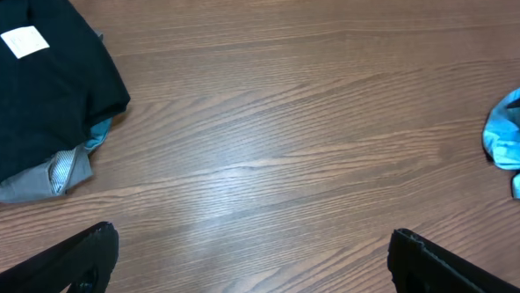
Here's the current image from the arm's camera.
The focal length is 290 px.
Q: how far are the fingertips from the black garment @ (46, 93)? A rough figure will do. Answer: ~12 inches
